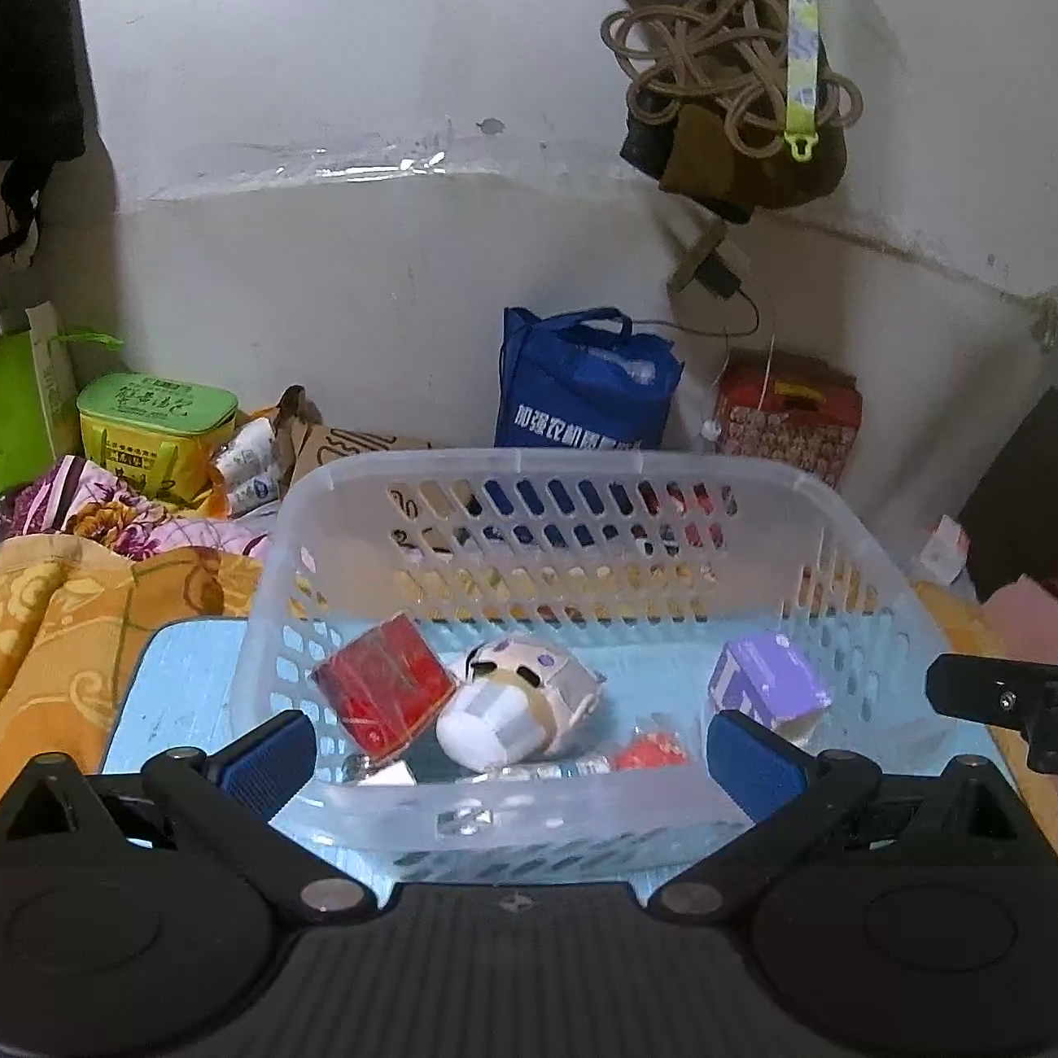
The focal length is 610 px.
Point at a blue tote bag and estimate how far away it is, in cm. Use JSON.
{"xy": [575, 383], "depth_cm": 80.7}
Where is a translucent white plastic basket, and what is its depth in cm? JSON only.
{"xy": [639, 556], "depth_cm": 34.1}
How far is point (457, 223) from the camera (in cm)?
78.2
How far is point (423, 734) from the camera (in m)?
0.260
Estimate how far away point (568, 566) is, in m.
0.340
